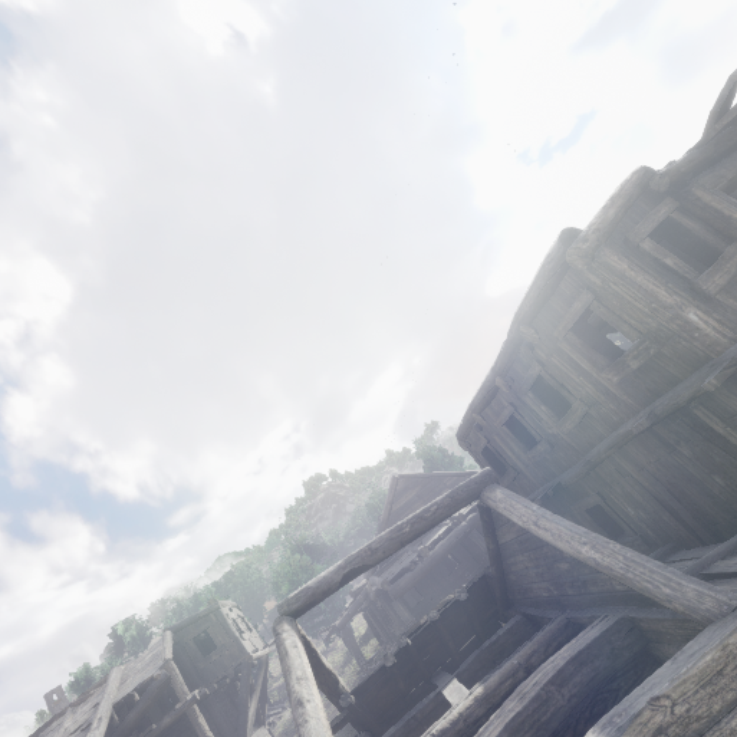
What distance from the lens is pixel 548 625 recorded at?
28.2ft

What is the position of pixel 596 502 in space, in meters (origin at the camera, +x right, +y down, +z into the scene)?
(5.16, 3.06, 10.70)

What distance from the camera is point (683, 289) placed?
23.5 ft

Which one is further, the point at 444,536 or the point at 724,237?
the point at 444,536

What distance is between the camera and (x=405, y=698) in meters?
11.5

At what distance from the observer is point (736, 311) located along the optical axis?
6936mm

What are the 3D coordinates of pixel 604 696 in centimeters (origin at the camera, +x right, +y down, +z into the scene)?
(309, 434, 616)

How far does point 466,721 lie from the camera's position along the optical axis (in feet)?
25.0

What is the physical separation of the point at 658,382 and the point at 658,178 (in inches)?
131

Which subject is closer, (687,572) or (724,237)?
(687,572)

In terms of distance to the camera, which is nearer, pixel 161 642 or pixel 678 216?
pixel 678 216

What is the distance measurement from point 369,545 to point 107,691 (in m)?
16.2

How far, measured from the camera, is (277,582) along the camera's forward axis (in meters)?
51.5

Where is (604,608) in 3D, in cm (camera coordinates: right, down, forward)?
(362, 372, 723)

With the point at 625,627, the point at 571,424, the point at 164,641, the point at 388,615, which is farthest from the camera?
the point at 388,615

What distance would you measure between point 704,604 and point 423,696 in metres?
9.00

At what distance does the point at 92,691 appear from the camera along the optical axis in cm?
1882

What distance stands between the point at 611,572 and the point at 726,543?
222 cm

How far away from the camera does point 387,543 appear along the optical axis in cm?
908

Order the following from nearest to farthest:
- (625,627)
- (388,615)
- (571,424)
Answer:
(625,627) < (571,424) < (388,615)

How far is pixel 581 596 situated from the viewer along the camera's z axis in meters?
7.79

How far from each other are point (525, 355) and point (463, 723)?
6926mm

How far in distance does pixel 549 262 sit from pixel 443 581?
1763cm
